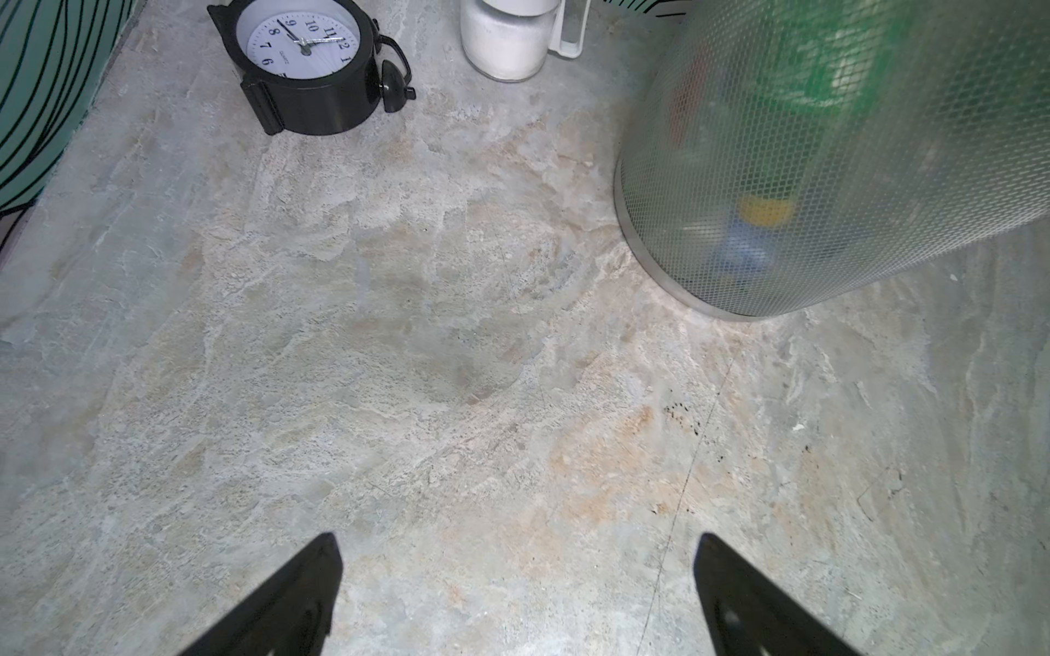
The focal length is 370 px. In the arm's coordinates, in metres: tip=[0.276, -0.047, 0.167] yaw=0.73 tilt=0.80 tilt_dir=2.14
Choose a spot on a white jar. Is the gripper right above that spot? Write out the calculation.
White jar: pixel (506, 40)
Where the gripper would land: (474, 500)
Offset right in the picture ~ 0.016 m
Offset up in the picture ~ 0.344 m
Picture right, in the arm's axes = (cos(yaw), sin(yaw)) = (cos(0.73), sin(0.73)) = (0.745, 0.667)
Picture up, in the arm's axes = (-sin(yaw), cos(yaw)) = (-0.667, 0.745)
Move = offset right * picture right + offset up * picture up = 0.016 * (0.745, 0.667) + 0.344 * (-0.667, 0.745) = (-0.218, 0.267) m
Target = tip + move = (0.276, -0.047) + (-0.218, 0.267) = (0.058, 0.220) m
Length of the move = sqrt((-0.218)**2 + 0.267**2) = 0.345 m
Lined up (within 0.02 m)? 0.345 >= 0.02, so no
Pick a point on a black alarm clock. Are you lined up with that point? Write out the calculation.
Black alarm clock: pixel (301, 62)
Where the gripper would land: (474, 500)
Offset right in the picture ~ -0.142 m
Offset up in the picture ~ 0.299 m
Picture right, in the arm's axes = (cos(yaw), sin(yaw)) = (cos(0.73), sin(0.73)) = (0.745, 0.667)
Picture up, in the arm's axes = (-sin(yaw), cos(yaw)) = (-0.667, 0.745)
Move = offset right * picture right + offset up * picture up = -0.142 * (0.745, 0.667) + 0.299 * (-0.667, 0.745) = (-0.305, 0.128) m
Target = tip + move = (0.276, -0.047) + (-0.305, 0.128) = (-0.029, 0.081) m
Length of the move = sqrt((-0.305)**2 + 0.128**2) = 0.331 m
Lined up (within 0.02 m)? 0.331 >= 0.02, so no
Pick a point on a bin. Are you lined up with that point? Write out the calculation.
Bin: pixel (823, 170)
Where the gripper would land: (474, 500)
Offset right in the picture ~ 0.152 m
Offset up in the picture ~ 0.142 m
Picture right, in the arm's axes = (cos(yaw), sin(yaw)) = (cos(0.73), sin(0.73)) = (0.745, 0.667)
Picture up, in the arm's axes = (-sin(yaw), cos(yaw)) = (-0.667, 0.745)
Move = offset right * picture right + offset up * picture up = 0.152 * (0.745, 0.667) + 0.142 * (-0.667, 0.745) = (0.019, 0.207) m
Target = tip + move = (0.276, -0.047) + (0.019, 0.207) = (0.295, 0.160) m
Length of the move = sqrt(0.019**2 + 0.207**2) = 0.208 m
Lined up (within 0.02 m)? 0.208 >= 0.02, so no
